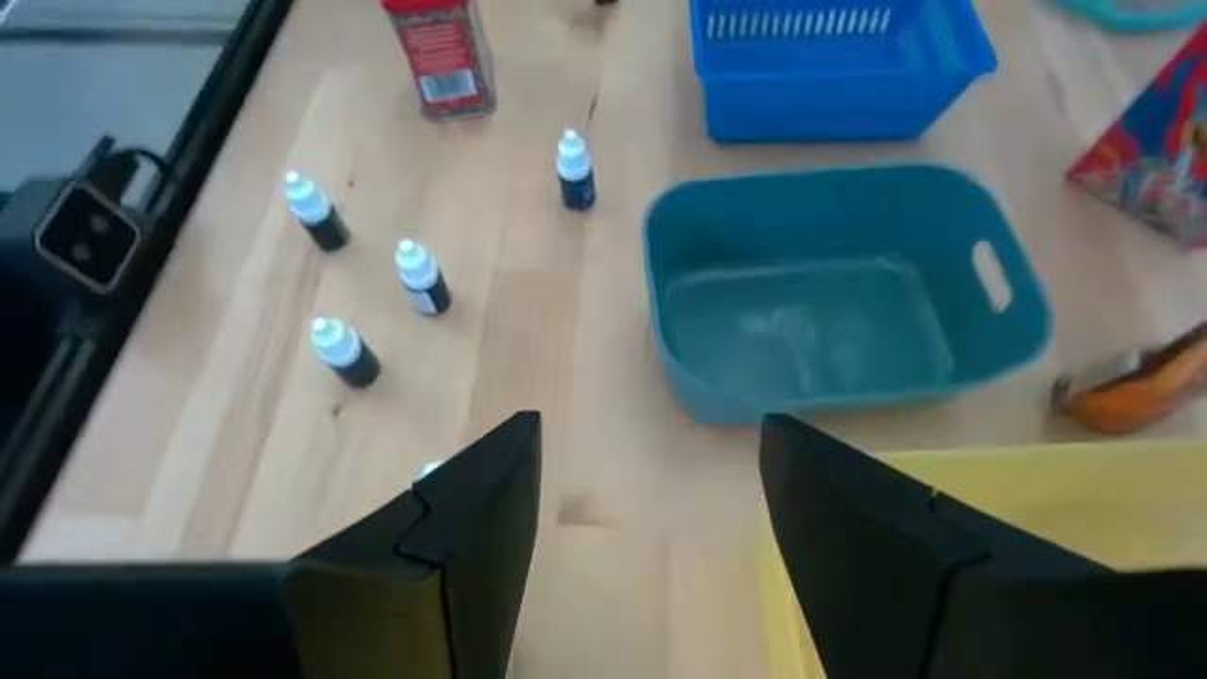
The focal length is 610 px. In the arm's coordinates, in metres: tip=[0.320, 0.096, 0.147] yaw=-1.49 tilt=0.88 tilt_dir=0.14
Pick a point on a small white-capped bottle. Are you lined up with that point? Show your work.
Small white-capped bottle: pixel (312, 208)
Where the gripper would land if lowered vertically: (655, 579)
Gap right in the picture ≈ -0.168 m
Gap up in the picture ≈ 0.174 m
Picture right, in the arm's axes = (cos(yaw), sin(yaw)) = (cos(-1.49), sin(-1.49)) = (0.081, -0.997)
Picture up, in the arm's axes = (-sin(yaw), cos(yaw)) = (0.997, 0.081)
Move = gap right × picture right + gap up × picture up = -0.168 × (0.081, -0.997) + 0.174 × (0.997, 0.081) = (0.160, 0.182) m
Target = tip + move = (0.320, 0.096) + (0.160, 0.182) = (0.480, 0.278) m
Length of the move = √(0.160² + 0.182²) = 0.242 m
Lined up (within 0.02 m)? 0.242 ≥ 0.02, so no
